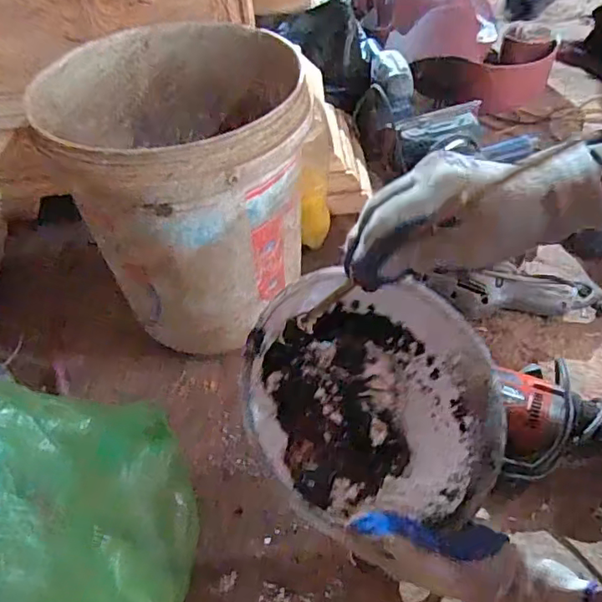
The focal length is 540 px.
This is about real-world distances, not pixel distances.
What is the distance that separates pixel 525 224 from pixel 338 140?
0.680 m

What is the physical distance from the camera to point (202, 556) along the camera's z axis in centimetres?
57.1

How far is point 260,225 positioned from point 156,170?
0.483 ft

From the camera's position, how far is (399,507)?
16.06 inches

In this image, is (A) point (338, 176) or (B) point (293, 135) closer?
(B) point (293, 135)

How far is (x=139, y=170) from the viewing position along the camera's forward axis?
51.3 cm

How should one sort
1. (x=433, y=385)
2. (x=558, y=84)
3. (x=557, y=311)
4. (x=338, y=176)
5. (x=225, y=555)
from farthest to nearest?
(x=558, y=84) → (x=338, y=176) → (x=557, y=311) → (x=225, y=555) → (x=433, y=385)

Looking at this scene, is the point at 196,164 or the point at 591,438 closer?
the point at 196,164

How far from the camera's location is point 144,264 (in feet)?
2.067

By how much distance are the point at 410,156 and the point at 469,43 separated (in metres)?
0.378

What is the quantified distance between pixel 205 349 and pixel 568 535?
1.638 ft

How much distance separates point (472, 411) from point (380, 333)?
105 millimetres

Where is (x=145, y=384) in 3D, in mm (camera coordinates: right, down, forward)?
(-217, 116, 749)

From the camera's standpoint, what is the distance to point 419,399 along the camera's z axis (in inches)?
19.13

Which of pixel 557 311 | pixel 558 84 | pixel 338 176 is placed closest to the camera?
pixel 557 311

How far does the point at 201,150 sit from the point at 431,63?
0.742 metres

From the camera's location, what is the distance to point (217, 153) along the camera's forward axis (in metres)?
0.524

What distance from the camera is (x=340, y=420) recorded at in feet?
1.450

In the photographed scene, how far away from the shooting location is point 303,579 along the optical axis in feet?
1.829

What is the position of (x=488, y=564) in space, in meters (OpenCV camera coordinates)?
(0.124, 0.174, 0.345)

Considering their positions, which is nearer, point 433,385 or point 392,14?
point 433,385

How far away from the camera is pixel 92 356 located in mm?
763

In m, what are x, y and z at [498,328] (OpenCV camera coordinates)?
(0.284, 0.040, 0.771)
